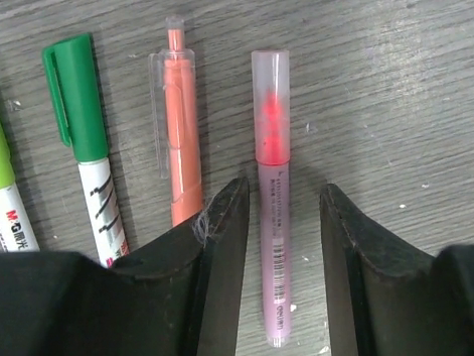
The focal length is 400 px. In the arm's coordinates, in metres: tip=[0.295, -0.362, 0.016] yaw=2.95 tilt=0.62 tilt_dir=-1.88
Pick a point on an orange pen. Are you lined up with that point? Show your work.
Orange pen: at (170, 66)
Going straight down, the gripper lands at: (280, 185)
Error right in the picture ≈ -0.037 m
Error up in the picture ≈ 0.045 m
Picture right, in the arm's axes = (cos(yaw), sin(yaw)) = (cos(2.95), sin(2.95)) = (-0.982, 0.190)
Picture up, in the arm's axes = (-sin(yaw), cos(yaw)) = (-0.190, -0.982)
Move = error right * picture right + error up * picture up = -0.037 * (-0.982, 0.190) + 0.045 * (-0.190, -0.982) = (0.028, -0.051) m
Goal = tip + move = (0.295, -0.362) + (0.028, -0.051) = (0.323, -0.413) m
Length of the move = sqrt(0.028^2 + (-0.051)^2) = 0.058 m
Lined up (within 0.02 m)? 0.058 >= 0.02, so no
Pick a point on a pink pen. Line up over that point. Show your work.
Pink pen: at (271, 81)
Going straight down, the gripper lands at: (280, 185)
Error right in the picture ≈ -0.005 m
Error up in the picture ≈ 0.040 m
Picture right, in the arm's axes = (cos(yaw), sin(yaw)) = (cos(2.95), sin(2.95)) = (-0.982, 0.190)
Picture up, in the arm's axes = (-sin(yaw), cos(yaw)) = (-0.190, -0.982)
Move = error right * picture right + error up * picture up = -0.005 * (-0.982, 0.190) + 0.040 * (-0.190, -0.982) = (-0.003, -0.040) m
Goal = tip + move = (0.295, -0.362) + (-0.003, -0.040) = (0.292, -0.402) m
Length of the move = sqrt((-0.003)^2 + (-0.040)^2) = 0.040 m
Lined up before the move (within 0.02 m)? 0.040 >= 0.02, so no
